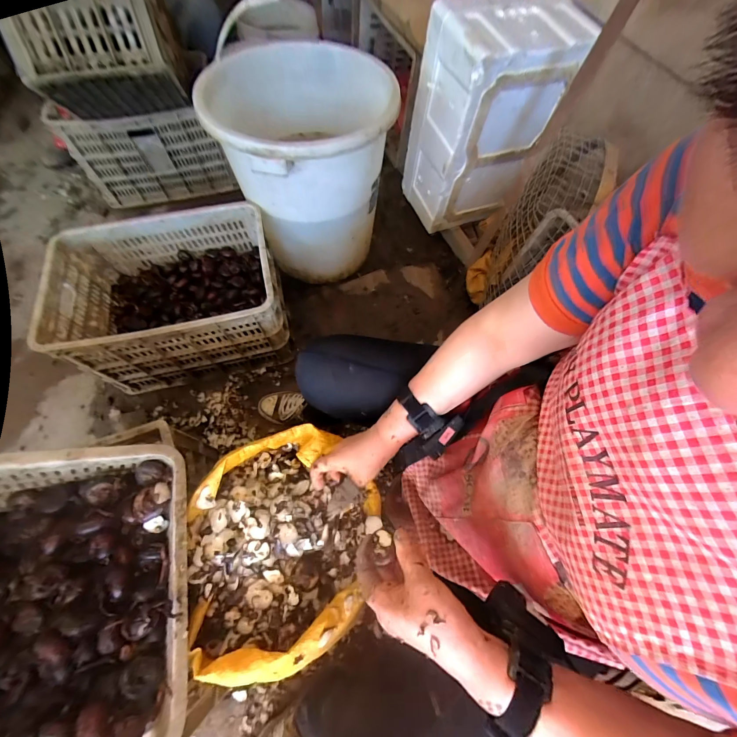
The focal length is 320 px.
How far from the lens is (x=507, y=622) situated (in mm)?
309

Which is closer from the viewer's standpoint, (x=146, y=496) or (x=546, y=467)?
(x=546, y=467)

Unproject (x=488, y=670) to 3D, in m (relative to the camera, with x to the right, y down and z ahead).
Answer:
(0.100, 0.251, 0.266)

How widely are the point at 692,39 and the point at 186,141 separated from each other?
1387 millimetres

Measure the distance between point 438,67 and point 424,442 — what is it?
0.961 meters

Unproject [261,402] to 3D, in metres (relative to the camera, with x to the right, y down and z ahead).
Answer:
(-0.295, 0.093, 0.878)

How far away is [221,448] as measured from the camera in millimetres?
848

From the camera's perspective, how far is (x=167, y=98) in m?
0.944

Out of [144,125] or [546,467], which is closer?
[546,467]

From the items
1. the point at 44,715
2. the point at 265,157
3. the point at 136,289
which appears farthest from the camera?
the point at 136,289

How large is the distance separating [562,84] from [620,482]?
1036 millimetres

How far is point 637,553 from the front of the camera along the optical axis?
0.206m

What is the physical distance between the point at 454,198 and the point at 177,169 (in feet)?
3.327

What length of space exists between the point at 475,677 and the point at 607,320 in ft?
0.997

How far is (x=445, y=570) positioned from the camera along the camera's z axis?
0.437 metres

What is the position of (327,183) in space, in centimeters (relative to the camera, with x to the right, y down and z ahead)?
(-9.4, -42.4, 73.2)

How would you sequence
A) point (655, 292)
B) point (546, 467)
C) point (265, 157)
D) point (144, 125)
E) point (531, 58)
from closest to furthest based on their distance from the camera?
point (655, 292)
point (546, 467)
point (265, 157)
point (531, 58)
point (144, 125)

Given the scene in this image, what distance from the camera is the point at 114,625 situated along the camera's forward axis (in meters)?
0.396

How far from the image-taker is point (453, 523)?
0.429 m

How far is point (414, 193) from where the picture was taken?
114.3cm

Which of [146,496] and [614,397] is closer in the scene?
[614,397]

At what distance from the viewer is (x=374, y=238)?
4.013ft

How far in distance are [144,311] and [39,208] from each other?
0.899 metres
